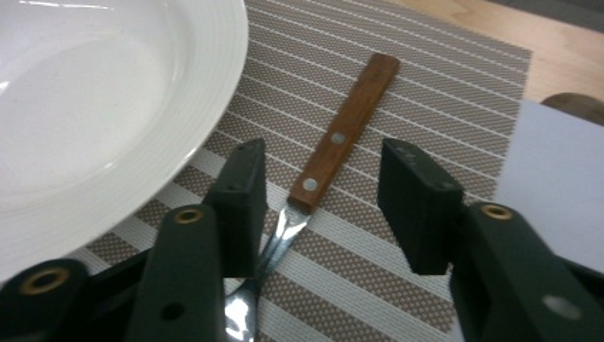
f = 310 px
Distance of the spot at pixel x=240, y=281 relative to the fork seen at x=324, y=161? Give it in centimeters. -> It's about 6.4 centimeters.
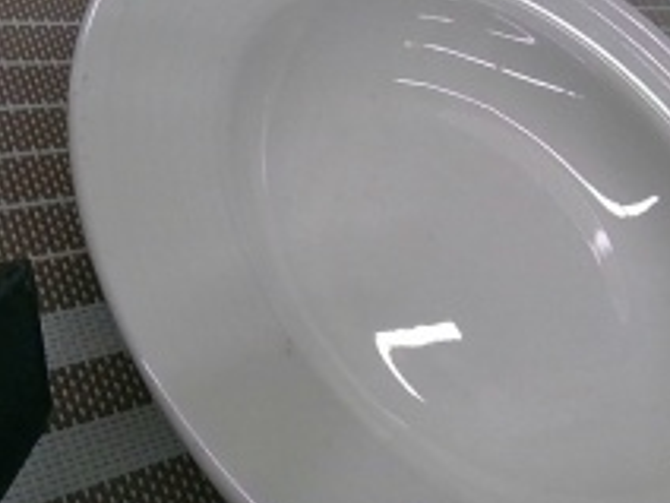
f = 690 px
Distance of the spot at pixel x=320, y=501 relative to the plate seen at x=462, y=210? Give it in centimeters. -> It's about 11.0 centimeters.
